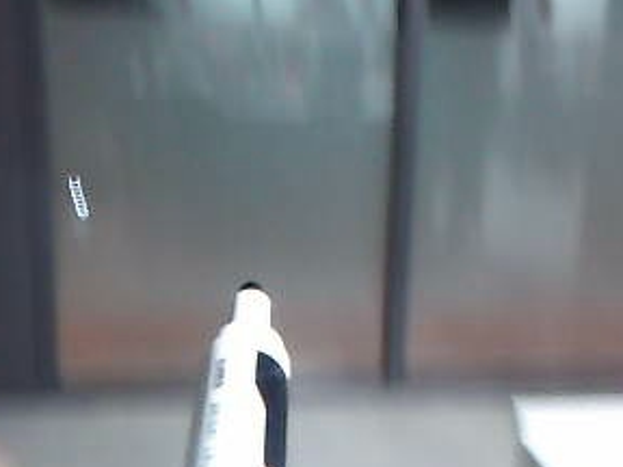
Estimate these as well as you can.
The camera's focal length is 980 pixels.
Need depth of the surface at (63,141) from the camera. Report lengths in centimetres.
269.8 centimetres.
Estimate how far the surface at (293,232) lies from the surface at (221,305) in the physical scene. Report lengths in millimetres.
304 millimetres.
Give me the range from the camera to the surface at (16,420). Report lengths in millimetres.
2692 millimetres.
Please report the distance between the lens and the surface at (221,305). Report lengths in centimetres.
290.0 centimetres.
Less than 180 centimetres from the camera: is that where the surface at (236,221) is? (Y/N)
N.
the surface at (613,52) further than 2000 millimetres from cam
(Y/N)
Y.
